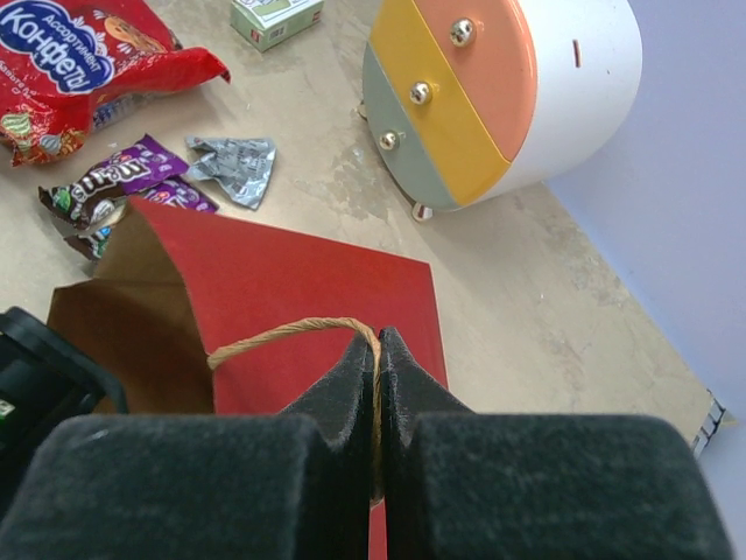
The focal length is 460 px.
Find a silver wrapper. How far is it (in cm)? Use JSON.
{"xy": [239, 163], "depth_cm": 47.5}
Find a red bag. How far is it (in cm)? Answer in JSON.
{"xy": [74, 55], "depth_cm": 39.7}
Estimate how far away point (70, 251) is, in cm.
40.6
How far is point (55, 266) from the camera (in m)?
0.398
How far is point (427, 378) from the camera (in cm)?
9.9
